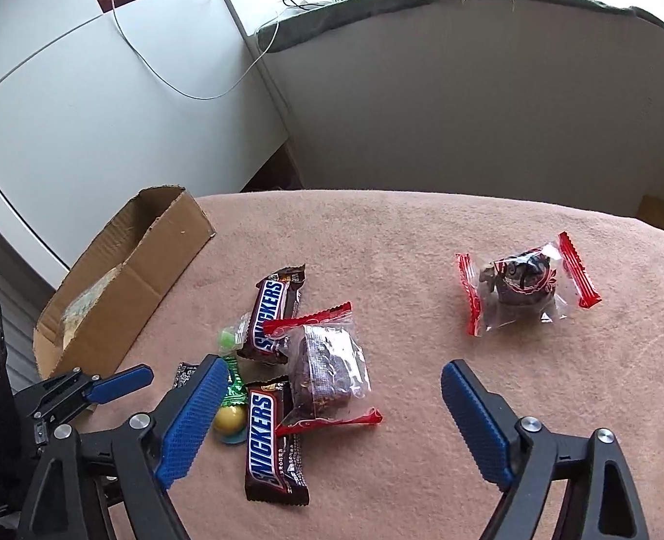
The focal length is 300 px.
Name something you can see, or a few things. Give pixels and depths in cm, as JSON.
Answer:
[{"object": "red-edged packet", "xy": [524, 278], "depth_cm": 14.2}]

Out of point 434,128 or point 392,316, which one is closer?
point 392,316

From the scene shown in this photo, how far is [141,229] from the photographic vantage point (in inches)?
14.84

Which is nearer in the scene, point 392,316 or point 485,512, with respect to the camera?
point 485,512

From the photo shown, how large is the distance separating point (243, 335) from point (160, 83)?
0.528 metres

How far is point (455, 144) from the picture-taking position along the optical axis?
1.951 feet

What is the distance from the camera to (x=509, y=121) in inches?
19.15

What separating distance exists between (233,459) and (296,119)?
30.20 inches

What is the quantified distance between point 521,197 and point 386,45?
465 mm

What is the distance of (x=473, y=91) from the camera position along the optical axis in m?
0.478

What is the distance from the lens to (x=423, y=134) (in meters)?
0.609

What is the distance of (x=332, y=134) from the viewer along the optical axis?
0.715 meters

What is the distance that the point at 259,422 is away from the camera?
146 millimetres

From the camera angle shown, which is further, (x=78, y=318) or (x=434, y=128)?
(x=434, y=128)

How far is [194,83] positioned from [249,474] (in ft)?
2.142

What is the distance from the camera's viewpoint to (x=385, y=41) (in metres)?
0.468

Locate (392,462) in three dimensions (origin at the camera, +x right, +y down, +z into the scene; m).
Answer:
(0.031, 0.099, 0.129)

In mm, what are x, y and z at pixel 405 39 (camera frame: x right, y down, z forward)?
(145, -454, 448)
